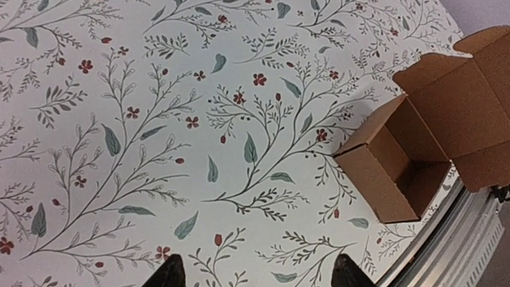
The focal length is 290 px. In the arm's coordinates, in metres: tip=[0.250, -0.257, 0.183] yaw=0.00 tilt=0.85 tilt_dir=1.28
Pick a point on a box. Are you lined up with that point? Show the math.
Box: at (465, 111)
Where the gripper would land if lowered vertically: (199, 242)
Gap right in the picture ~ 0.248 m
Gap up in the picture ~ 0.117 m
Picture right, in the arm's axes = (cos(yaw), sin(yaw)) = (cos(0.00), sin(0.00)) = (1.000, 0.000)
Picture up, in the arm's axes = (-sin(yaw), cos(yaw)) = (0.000, 1.000)
Move = gap right * picture right + gap up * picture up = 0.248 * (1.000, 0.000) + 0.117 * (0.000, 1.000) = (0.248, 0.117) m
New position = tip + move = (0.250, -0.257) + (0.248, 0.117) = (0.498, -0.140) m
Length of the move = sqrt(0.248**2 + 0.117**2) = 0.274 m
Lined up (within 0.02 m)? 0.274 >= 0.02, so no
